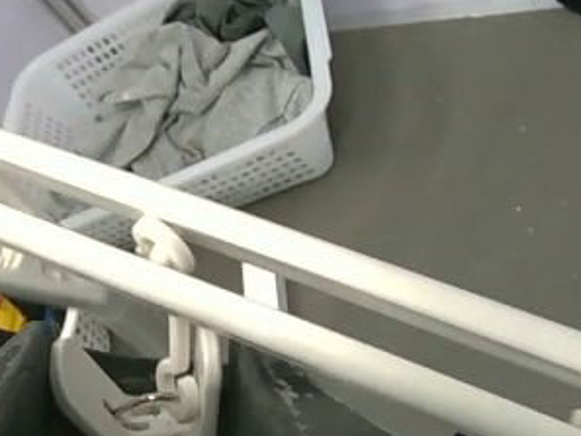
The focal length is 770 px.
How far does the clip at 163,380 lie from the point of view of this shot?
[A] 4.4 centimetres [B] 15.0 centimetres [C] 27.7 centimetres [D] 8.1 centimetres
B
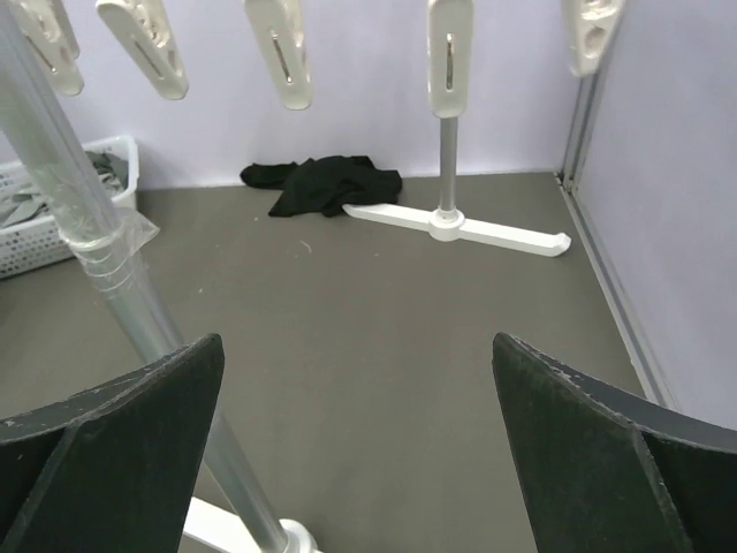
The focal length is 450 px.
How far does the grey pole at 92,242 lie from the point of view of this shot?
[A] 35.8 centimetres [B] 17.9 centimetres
B
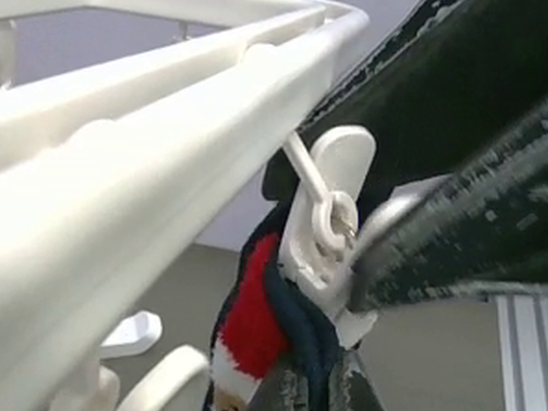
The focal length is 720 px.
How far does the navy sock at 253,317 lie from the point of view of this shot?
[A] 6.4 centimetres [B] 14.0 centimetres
B
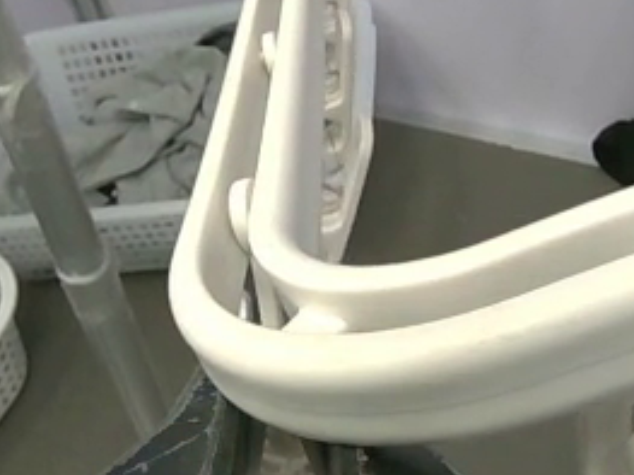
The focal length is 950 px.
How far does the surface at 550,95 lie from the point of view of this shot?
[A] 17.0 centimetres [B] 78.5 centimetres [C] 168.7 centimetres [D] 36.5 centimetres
B
